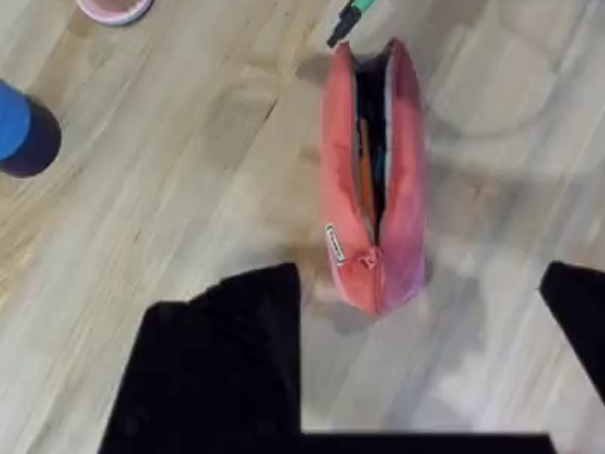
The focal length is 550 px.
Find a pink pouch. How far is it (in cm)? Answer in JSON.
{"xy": [372, 143], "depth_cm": 46.3}
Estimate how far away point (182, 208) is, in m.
0.529
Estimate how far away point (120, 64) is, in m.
0.551
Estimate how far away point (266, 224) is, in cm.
52.2
